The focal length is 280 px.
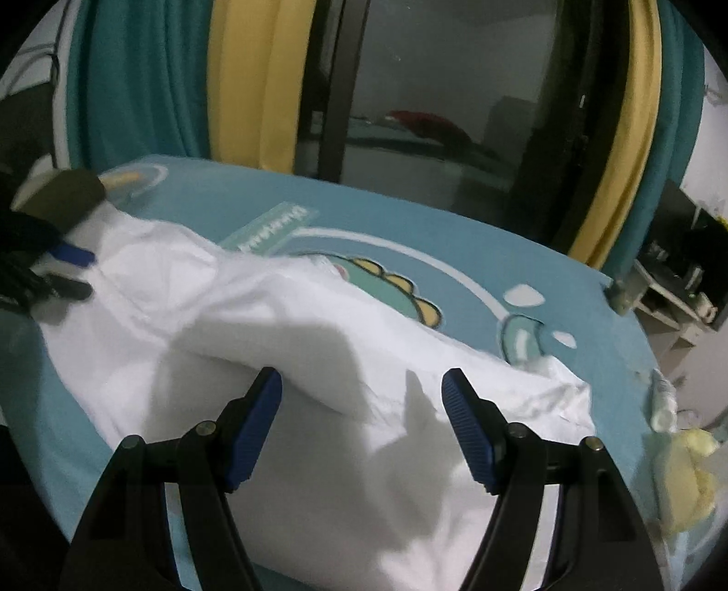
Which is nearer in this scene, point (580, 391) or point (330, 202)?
point (580, 391)

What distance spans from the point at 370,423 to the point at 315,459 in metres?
0.04

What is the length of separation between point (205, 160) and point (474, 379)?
0.68 m

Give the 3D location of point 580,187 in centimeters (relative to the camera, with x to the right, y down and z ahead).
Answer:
(71.9, -36.2, 68.0)

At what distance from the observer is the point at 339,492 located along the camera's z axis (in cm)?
11.4

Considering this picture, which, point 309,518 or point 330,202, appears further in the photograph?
point 330,202

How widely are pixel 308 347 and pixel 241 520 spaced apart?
4.05 inches

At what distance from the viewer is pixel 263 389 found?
3.75 inches

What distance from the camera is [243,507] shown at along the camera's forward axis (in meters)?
0.10

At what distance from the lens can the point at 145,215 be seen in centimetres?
31.6

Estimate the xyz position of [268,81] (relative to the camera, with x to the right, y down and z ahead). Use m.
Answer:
(-0.177, -0.406, 0.396)

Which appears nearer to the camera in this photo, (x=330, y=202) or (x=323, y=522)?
(x=323, y=522)

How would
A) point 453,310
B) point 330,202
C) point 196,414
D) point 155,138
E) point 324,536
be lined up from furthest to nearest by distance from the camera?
point 155,138 > point 330,202 > point 453,310 > point 196,414 > point 324,536

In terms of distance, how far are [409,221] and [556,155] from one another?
830mm

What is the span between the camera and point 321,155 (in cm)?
69.5

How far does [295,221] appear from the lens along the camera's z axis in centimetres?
34.5

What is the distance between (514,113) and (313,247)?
3.512 ft

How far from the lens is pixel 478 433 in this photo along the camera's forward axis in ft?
0.24

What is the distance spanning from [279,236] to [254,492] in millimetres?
267

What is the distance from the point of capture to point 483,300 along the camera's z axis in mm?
269

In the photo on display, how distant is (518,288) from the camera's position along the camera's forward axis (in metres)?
0.30

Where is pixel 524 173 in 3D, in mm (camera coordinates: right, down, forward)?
(650, -497, 930)

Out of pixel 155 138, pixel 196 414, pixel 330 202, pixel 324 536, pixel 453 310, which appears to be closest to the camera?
pixel 324 536
